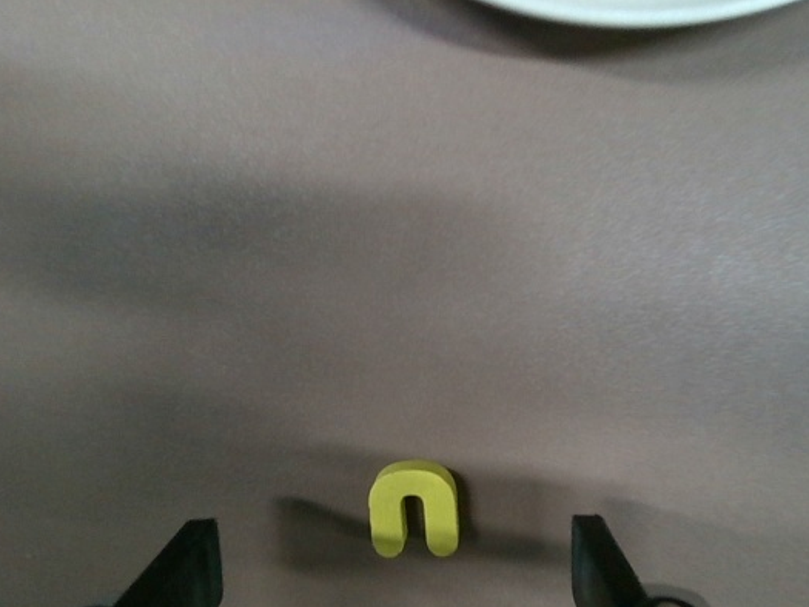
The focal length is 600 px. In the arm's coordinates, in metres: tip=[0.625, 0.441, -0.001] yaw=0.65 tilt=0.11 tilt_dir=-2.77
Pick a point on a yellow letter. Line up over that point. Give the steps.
Yellow letter: at (418, 478)
Spot straight below the gripper: (397, 524)
Error right in the picture ≈ 0.007 m
Error up in the picture ≈ 0.016 m
Picture right, in the arm's axes = (cos(yaw), sin(yaw)) = (cos(0.65), sin(0.65)) = (0.796, 0.605)
Picture up, in the arm's axes = (-sin(yaw), cos(yaw)) = (-0.605, 0.796)
Move = error right × picture right + error up × picture up = 0.007 × (0.796, 0.605) + 0.016 × (-0.605, 0.796) = (-0.004, 0.017) m
New position = tip + move = (0.625, 0.441) + (-0.004, 0.017) = (0.621, 0.458) m
Distance to move = √((-0.004)² + 0.017²) = 0.017 m
Lined up already (within 0.02 m)? 0.017 < 0.02, so yes
